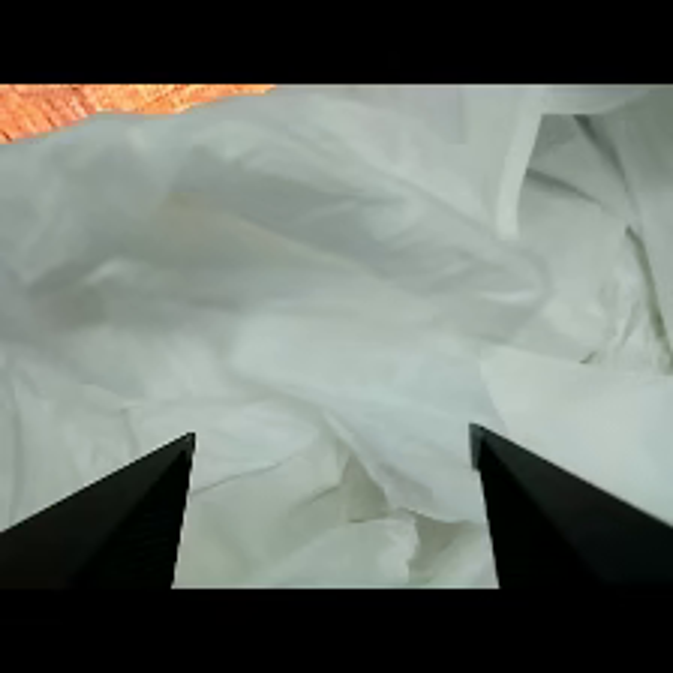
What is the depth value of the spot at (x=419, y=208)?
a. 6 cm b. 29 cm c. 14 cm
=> b
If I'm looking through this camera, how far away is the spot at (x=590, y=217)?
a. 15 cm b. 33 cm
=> b
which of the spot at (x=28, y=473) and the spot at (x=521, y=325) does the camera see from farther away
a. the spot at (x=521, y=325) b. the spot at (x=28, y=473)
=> a
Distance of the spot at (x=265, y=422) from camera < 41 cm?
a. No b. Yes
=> b
